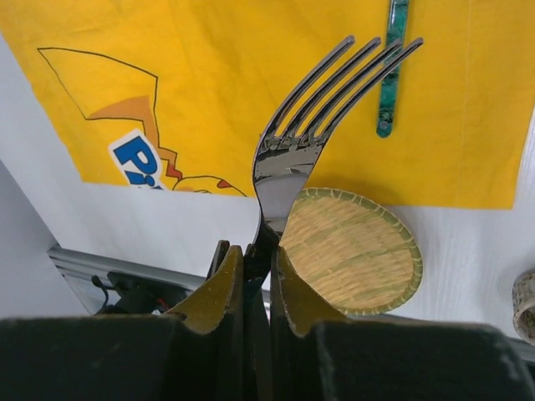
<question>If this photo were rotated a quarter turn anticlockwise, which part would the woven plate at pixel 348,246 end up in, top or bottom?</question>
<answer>top</answer>
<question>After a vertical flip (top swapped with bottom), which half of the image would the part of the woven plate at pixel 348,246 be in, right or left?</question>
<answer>right</answer>
